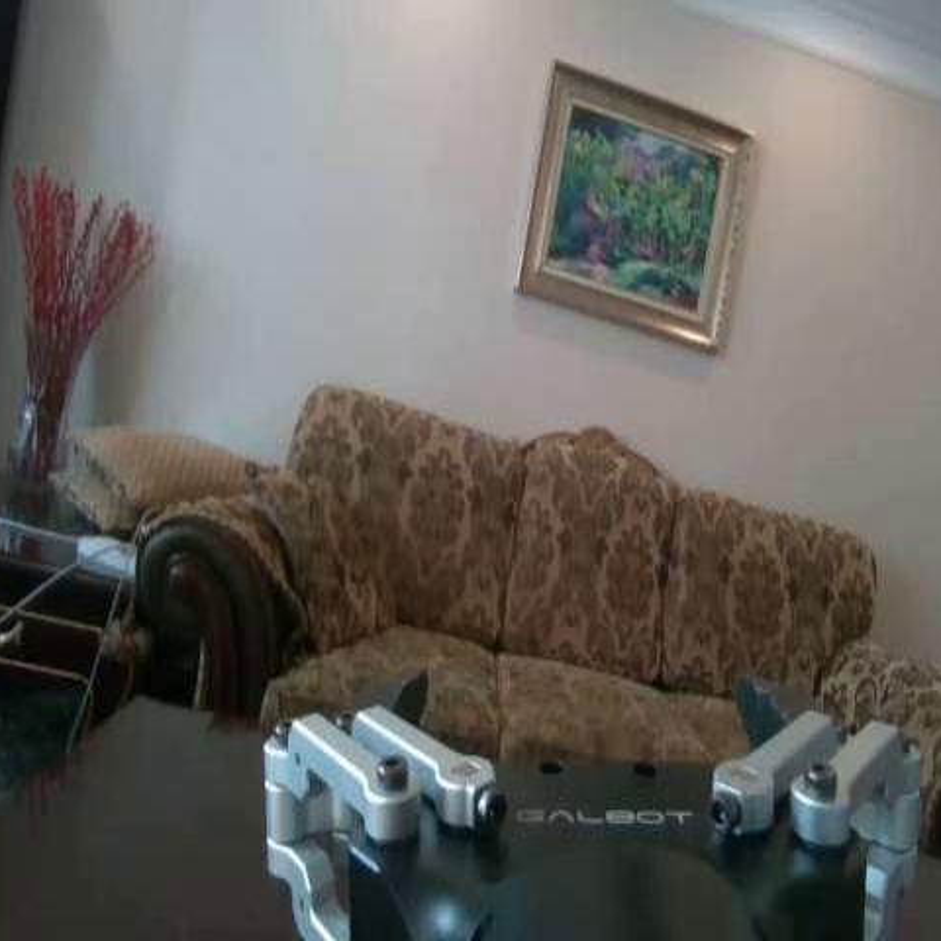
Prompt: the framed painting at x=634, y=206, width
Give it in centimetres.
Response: 81.0

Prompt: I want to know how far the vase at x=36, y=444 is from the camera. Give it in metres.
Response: 1.970

